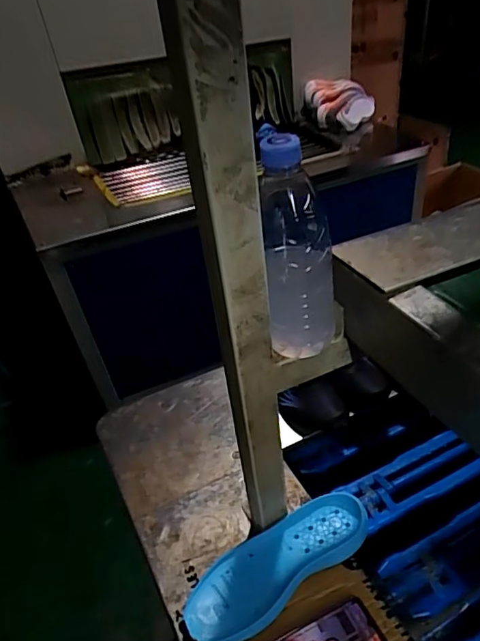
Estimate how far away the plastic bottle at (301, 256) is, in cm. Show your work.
Opposite edges: (288, 132), (305, 358)
True span ≈ 20.2 cm
Span in pixels = √((305 - 288)² + (358 - 132)²) = 227 px
Focal length ≈ 510 px
Depth = focal length · true span / span in pixels = 510 · 20.2 / 227 = 45.4 cm
